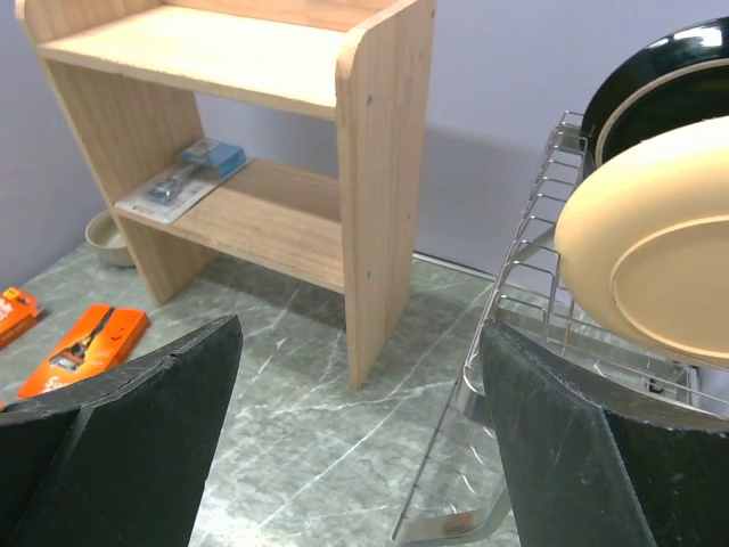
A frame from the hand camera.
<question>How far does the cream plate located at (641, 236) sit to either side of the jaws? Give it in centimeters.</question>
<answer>Right 15.5 centimeters.</answer>
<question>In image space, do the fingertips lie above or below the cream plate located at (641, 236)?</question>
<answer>Below.</answer>
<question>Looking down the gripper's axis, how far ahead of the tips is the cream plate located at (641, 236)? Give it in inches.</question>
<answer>Approximately 3.7 inches.</answer>
